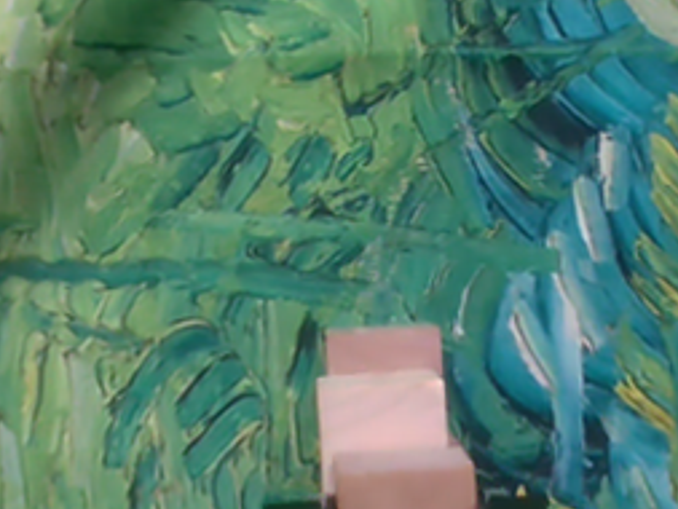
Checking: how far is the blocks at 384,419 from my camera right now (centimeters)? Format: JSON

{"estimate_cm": 28.1}

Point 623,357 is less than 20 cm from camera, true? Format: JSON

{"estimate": false}

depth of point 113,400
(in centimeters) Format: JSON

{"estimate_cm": 34.1}

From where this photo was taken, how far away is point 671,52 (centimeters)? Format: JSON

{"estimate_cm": 34.8}

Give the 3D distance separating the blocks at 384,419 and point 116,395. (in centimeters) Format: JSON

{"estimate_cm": 9.3}

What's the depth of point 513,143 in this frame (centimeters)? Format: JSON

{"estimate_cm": 34.6}

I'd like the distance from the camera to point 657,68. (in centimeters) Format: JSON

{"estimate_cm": 34.8}

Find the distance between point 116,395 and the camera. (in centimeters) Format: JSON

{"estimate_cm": 34.1}

